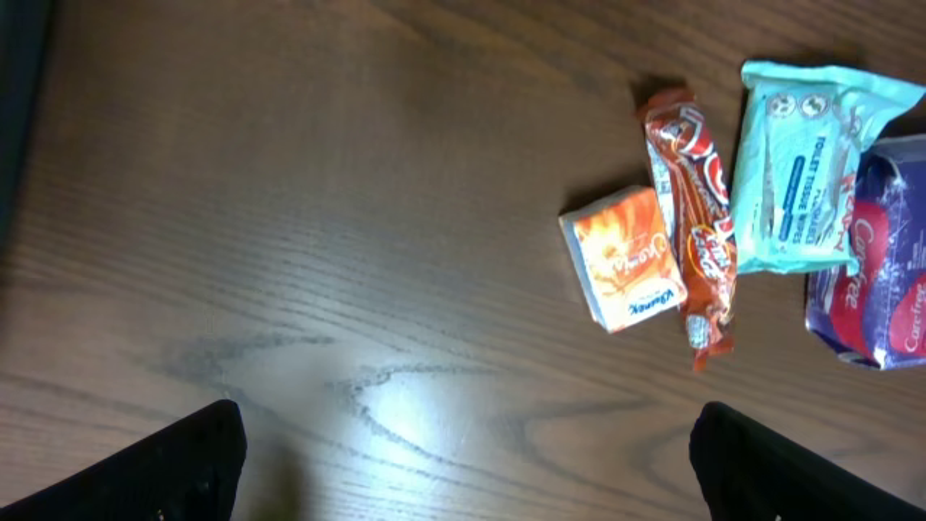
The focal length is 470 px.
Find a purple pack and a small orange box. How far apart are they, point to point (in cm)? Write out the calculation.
Purple pack: at (883, 291), depth ~ 25.9 cm
Small orange box: at (622, 258), depth ~ 26.3 cm
Difference across the image ~ 14.6 cm
Depth difference = 26.3 - 25.9 = 0.4 cm
Distance = sqrt(difference across the image**2 + depth difference**2) = sqrt(14.6**2 + 0.4**2) = 14.6 cm
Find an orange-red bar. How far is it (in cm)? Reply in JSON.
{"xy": [695, 217], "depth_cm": 26.0}
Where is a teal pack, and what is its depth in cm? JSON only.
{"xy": [803, 167], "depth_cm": 25.4}
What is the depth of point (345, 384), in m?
0.29
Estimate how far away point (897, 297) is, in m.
0.26
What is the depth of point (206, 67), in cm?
24.6
